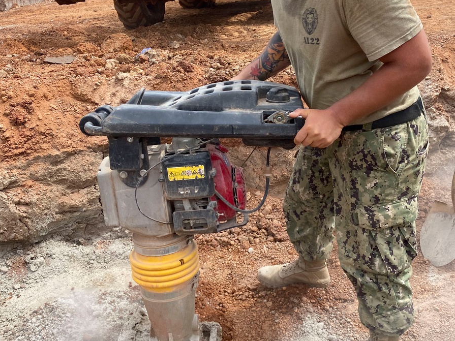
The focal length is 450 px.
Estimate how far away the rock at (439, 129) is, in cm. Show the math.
Edges: (431, 107), (435, 149)
Real size ≈ 33.2 cm
Size in pixels = √((435 - 431)² + (149 - 107)²) = 42 px
Distance from the camera = focal length × real size / size in pixels = 450 × 33.2 / 42 = 355.7 cm
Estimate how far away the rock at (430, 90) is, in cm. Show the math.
Edges: (423, 104), (440, 88)
Real size ≈ 18.4 cm
Size in pixels = √((440 - 423)² + (104 - 88)²) = 23 px
Distance from the camera = focal length × real size / size in pixels = 450 × 18.4 / 23 = 360.0 cm
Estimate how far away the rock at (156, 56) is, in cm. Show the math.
Edges: (146, 55), (168, 52)
Real size ≈ 19.9 cm
Size in pixels = √((168 - 146)² + (55 - 52)²) = 22 px
Distance from the camera = focal length × real size / size in pixels = 450 × 19.9 / 22 = 407.0 cm
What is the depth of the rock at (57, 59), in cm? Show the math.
Edges: (44, 61), (74, 58)
Real size ≈ 27.7 cm
Size in pixels = √((74 - 44)² + (61 - 58)²) = 30 px
Distance from the camera = focal length × real size / size in pixels = 450 × 27.7 / 30 = 415.5 cm
